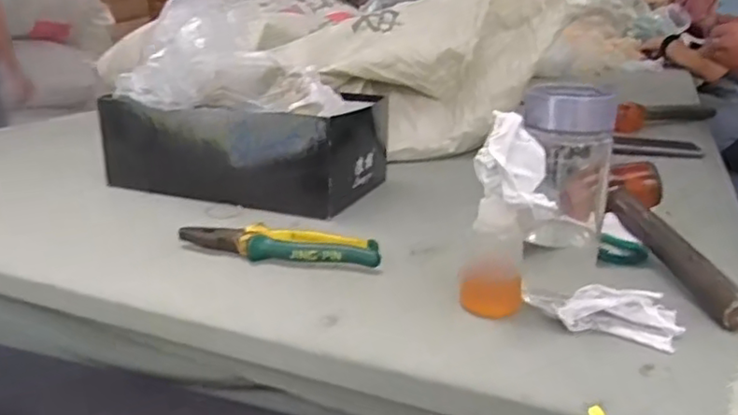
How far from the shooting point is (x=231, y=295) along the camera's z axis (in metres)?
0.576

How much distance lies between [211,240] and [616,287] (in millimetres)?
368

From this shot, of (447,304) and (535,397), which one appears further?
(447,304)

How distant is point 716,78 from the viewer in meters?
1.869

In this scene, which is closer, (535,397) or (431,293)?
(535,397)

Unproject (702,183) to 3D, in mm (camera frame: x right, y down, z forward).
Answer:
(445, -32, 851)

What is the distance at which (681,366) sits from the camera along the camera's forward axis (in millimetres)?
440

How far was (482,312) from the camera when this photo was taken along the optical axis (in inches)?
20.11

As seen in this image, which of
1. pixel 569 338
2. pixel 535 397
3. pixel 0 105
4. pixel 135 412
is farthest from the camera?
pixel 0 105

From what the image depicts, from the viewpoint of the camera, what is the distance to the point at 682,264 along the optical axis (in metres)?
0.551

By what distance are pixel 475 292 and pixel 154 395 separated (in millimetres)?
388

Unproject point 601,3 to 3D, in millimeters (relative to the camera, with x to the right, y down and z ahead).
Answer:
(899, -790, 2463)

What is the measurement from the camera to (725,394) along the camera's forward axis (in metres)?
0.414

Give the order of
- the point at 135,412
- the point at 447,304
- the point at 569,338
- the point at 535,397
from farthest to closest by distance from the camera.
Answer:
the point at 135,412
the point at 447,304
the point at 569,338
the point at 535,397

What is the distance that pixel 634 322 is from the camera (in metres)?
0.484

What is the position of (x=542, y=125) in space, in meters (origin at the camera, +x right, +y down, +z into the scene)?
(0.133, -0.063, 0.489)

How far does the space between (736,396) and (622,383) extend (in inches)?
2.81

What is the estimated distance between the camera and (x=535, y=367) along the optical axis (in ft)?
1.436

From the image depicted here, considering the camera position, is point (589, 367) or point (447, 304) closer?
point (589, 367)

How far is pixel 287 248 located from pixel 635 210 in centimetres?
35.1

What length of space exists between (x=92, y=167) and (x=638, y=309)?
74.6 cm

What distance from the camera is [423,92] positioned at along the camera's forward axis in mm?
955

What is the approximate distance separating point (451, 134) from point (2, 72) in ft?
5.068
